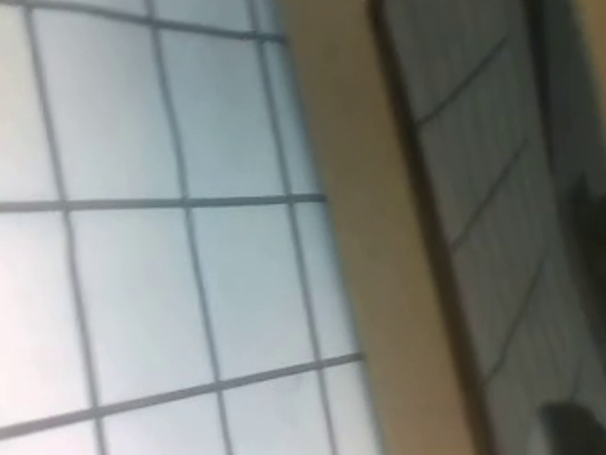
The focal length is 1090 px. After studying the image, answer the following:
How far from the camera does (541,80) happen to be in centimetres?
28.4

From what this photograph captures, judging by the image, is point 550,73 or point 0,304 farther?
point 550,73

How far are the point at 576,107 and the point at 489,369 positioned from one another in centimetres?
7.5

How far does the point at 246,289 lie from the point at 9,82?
0.084m

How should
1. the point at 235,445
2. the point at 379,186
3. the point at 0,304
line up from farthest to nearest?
the point at 379,186, the point at 235,445, the point at 0,304

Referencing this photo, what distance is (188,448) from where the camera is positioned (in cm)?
26.9

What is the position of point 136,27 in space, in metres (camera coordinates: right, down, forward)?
(-0.043, -0.052, 0.287)

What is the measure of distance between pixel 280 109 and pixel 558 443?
0.230 meters

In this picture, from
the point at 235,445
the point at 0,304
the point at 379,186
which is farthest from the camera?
the point at 379,186

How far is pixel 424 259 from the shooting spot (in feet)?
1.004

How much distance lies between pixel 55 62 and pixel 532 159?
0.407 feet

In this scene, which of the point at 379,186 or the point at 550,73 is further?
the point at 379,186

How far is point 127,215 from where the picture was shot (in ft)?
0.888

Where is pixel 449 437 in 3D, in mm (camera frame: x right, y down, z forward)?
(42, 60, 307)

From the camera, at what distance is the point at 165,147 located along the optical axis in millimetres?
286

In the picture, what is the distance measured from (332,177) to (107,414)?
10.4cm

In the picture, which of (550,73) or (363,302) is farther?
(363,302)

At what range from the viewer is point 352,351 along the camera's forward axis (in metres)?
0.325

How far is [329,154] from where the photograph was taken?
12.58 inches

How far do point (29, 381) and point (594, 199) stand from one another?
0.147 meters

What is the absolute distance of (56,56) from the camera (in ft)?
0.869

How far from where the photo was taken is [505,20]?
287mm

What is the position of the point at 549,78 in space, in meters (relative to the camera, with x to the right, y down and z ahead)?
(0.064, -0.039, 0.283)
